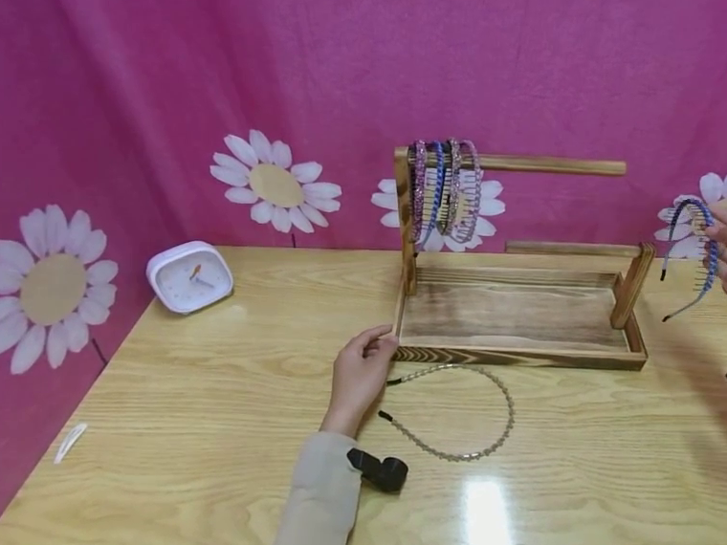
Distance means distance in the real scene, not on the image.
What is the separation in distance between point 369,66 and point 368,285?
326 millimetres

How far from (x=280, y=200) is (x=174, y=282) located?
0.180m

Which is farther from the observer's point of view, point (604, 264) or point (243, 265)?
point (243, 265)

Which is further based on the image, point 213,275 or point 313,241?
point 313,241

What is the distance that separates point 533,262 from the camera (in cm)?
67.6

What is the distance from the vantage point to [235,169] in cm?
67.4

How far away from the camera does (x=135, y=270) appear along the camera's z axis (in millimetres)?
666

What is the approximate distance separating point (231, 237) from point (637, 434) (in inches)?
24.26

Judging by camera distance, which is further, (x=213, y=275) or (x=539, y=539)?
(x=213, y=275)

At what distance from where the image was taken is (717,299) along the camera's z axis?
23.60 inches

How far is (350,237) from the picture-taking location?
0.737 meters

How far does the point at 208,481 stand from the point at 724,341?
0.616 m

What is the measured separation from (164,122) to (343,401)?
0.441 m

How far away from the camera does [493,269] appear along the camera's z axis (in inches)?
25.87

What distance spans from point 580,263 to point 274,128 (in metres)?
0.462

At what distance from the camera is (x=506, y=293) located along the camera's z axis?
64.6cm

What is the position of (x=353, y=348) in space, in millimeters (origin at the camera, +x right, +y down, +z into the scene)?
(-9, 94, 552)

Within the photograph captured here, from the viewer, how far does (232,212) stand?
73.2cm

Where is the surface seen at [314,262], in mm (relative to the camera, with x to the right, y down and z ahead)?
(-71, -17, 746)

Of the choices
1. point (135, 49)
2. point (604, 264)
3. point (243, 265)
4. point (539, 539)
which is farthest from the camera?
point (243, 265)

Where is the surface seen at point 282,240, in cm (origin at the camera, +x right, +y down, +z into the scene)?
(-12.2, -5.6, 76.7)

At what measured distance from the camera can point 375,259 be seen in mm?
743

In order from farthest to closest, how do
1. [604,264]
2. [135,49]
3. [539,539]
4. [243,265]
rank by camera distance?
[243,265], [604,264], [135,49], [539,539]
